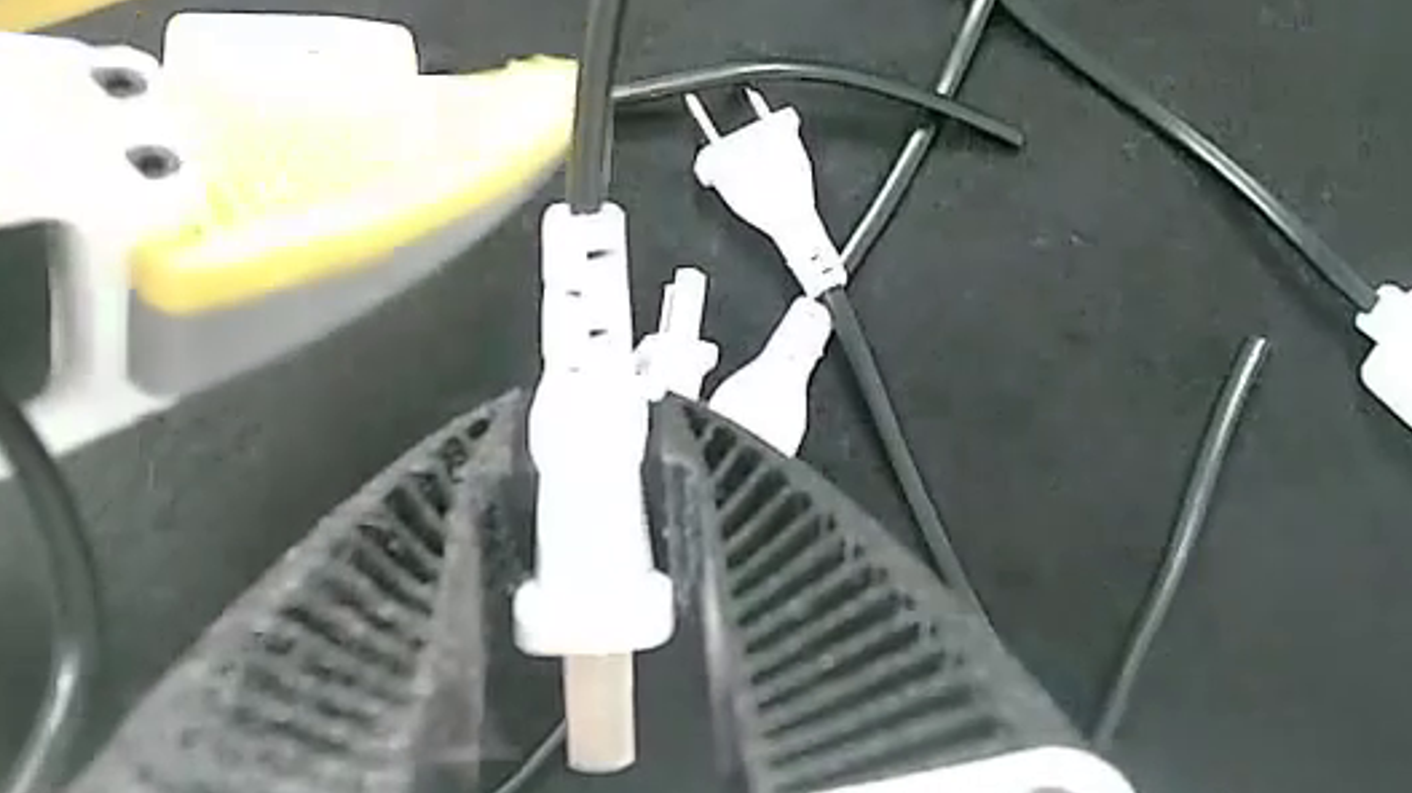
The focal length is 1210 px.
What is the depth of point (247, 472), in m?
0.242
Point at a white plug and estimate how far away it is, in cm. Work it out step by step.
Position in the image: (574, 306)
Edges: (594, 215), (594, 770)
Apparent size = 770 - 215 = 555 px
Physical size ≈ 6.1 cm
Depth = focal length · physical size / apparent size = 1210 · 6.1 / 555 = 13.3 cm
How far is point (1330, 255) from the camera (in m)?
0.266
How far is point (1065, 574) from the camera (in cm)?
24.8
